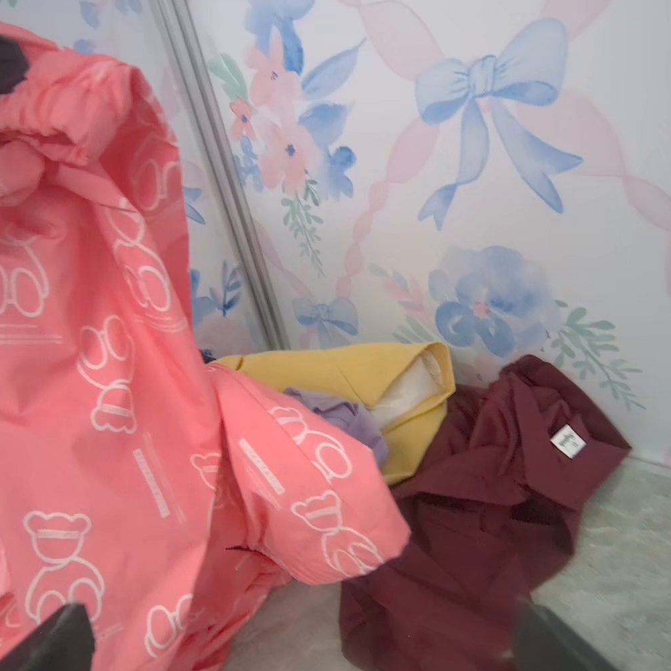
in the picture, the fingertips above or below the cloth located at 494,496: below
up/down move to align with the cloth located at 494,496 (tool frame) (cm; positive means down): 20.6
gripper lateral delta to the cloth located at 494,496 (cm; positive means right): 18.4
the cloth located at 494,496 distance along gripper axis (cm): 26.8
